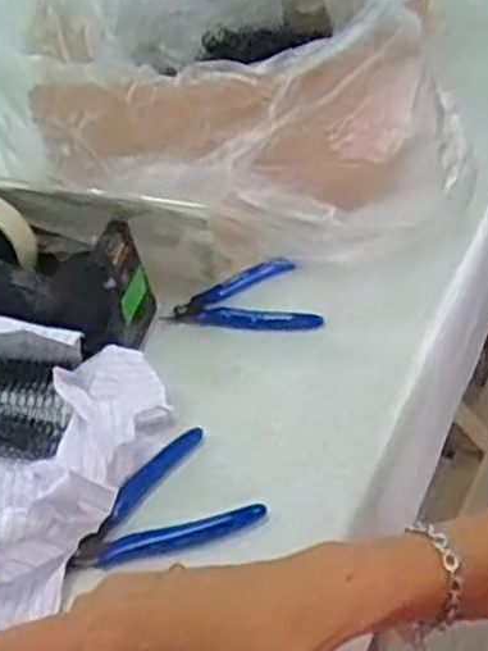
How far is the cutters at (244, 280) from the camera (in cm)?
67.5
